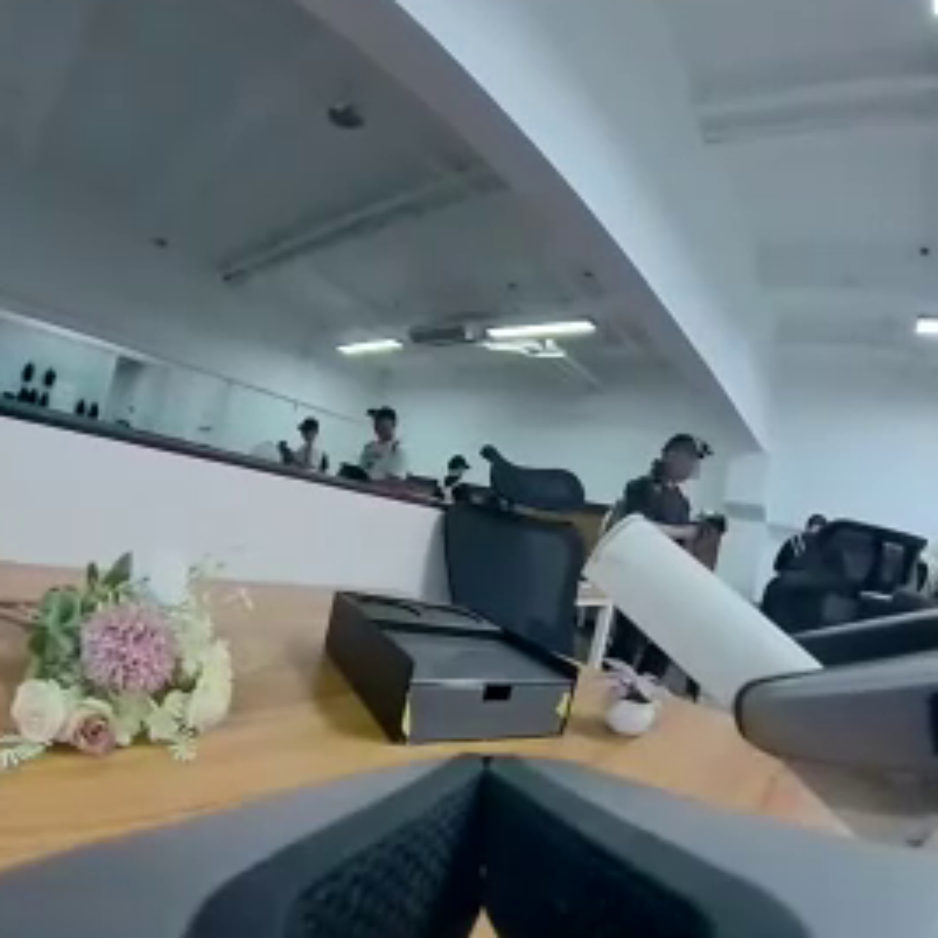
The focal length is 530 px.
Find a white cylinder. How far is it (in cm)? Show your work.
Location: (694, 617)
Edges: (667, 653), (723, 585)
Size in pixels = √((723 - 667)² + (653 - 585)²) = 88 px
Actual size ≈ 3.3 cm
Distance from the camera = focal length · actual size / size in pixels = 530 · 3.3 / 88 = 19.9 cm
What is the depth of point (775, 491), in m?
4.479
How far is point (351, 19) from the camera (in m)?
1.051
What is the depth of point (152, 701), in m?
0.335
